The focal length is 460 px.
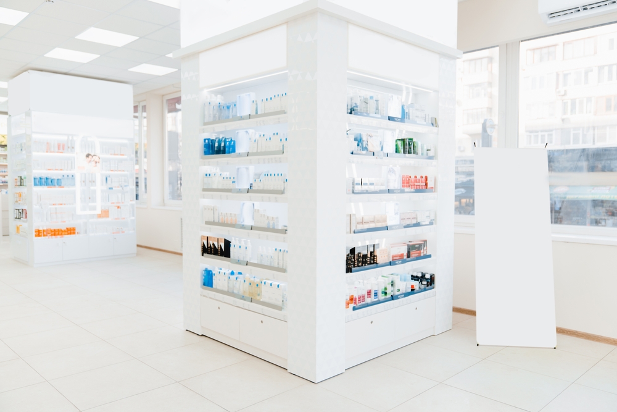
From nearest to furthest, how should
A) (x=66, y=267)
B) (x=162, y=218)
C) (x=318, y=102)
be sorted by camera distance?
(x=318, y=102) → (x=66, y=267) → (x=162, y=218)

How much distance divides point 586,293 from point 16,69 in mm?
8983

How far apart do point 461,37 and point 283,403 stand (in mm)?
4384

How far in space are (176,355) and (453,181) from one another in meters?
2.99

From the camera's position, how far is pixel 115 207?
8758 mm

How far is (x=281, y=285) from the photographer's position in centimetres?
362

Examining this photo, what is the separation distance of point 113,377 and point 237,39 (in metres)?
2.82

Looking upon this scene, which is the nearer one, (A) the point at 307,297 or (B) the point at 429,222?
(A) the point at 307,297

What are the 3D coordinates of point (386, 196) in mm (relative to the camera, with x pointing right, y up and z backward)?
(656, 78, -3840)

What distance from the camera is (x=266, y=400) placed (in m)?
3.01

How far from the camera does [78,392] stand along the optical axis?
3119 mm

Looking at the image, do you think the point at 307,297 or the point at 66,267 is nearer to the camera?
the point at 307,297

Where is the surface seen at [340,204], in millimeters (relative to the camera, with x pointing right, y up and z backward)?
(235, 9, -3381)

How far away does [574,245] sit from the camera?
4.37 m

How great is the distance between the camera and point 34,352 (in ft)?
12.6

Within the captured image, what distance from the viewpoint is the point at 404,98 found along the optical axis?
14.3ft

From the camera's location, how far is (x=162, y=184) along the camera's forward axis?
10.1 metres

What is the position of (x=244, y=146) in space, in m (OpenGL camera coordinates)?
(-0.55, 0.52, -3.93)

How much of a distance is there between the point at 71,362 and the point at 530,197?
161 inches

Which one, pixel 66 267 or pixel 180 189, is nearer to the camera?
pixel 66 267

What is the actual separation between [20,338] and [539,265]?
4.71 metres

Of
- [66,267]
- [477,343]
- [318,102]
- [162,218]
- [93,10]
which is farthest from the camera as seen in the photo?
[162,218]

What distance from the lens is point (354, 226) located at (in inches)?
140
